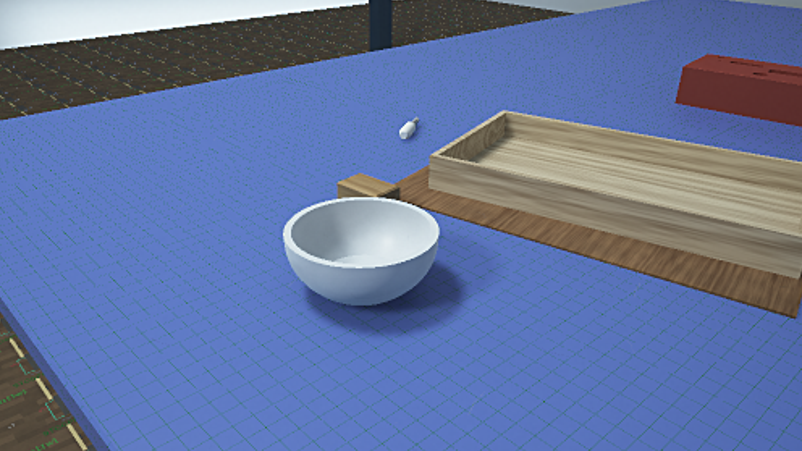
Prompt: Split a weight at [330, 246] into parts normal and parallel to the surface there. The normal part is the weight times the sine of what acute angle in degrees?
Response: 38

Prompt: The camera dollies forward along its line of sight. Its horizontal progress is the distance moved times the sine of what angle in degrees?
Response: 63

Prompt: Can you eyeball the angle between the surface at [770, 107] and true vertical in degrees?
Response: 0

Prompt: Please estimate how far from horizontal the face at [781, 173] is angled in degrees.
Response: 90

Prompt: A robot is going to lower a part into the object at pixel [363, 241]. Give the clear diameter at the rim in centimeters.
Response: 9.4

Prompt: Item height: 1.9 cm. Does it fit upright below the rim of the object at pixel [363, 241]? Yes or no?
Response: yes

